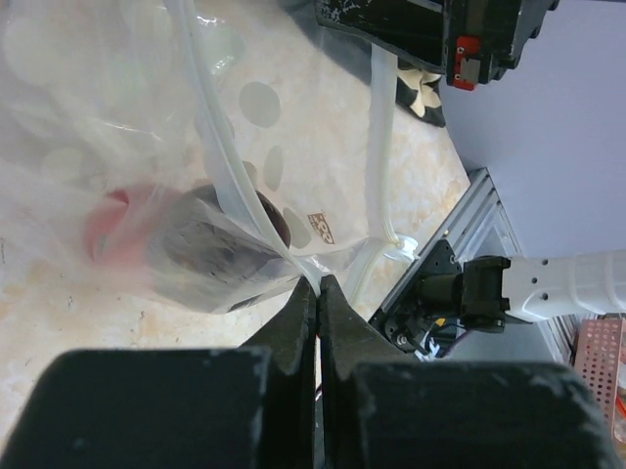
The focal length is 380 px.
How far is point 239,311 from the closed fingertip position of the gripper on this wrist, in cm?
24.3

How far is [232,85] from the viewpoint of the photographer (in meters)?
0.392

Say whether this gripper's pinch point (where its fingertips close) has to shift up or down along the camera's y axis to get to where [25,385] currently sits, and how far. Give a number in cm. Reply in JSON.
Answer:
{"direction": "down", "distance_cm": 8.6}

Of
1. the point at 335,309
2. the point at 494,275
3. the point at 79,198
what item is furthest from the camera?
the point at 494,275

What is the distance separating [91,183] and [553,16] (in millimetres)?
623

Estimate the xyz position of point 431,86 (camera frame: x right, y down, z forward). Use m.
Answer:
(0.183, -0.239, 0.611)

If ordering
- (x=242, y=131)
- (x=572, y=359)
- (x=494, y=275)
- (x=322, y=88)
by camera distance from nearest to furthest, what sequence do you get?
(x=242, y=131)
(x=494, y=275)
(x=322, y=88)
(x=572, y=359)

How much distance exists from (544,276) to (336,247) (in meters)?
0.224

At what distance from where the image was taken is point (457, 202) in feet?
2.123

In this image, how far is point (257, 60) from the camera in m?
0.419

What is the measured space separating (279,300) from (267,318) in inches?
0.91

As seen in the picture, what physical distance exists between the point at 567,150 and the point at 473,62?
2.040 ft

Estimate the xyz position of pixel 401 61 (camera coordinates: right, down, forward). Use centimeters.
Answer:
(11.3, -23.5, 51.3)

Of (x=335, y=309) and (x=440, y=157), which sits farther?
(x=440, y=157)

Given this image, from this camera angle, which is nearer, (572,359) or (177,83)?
(177,83)

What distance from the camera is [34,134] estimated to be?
10.91 inches

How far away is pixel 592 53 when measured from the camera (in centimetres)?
53.3

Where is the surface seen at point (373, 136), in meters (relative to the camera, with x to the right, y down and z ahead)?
(0.073, -0.132, 0.508)

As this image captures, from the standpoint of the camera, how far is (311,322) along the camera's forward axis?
10.0 centimetres

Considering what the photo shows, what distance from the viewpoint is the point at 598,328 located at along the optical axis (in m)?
0.901

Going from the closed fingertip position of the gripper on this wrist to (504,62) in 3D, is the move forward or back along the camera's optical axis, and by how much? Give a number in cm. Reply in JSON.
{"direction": "back", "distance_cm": 2.8}

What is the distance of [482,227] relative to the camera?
68.8 cm

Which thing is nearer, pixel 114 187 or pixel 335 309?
pixel 335 309

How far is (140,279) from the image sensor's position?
305 millimetres

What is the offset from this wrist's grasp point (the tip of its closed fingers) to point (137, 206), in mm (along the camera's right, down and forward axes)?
(-145, -42, 154)

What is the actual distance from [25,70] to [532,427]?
1.204ft

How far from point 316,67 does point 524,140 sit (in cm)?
40.2
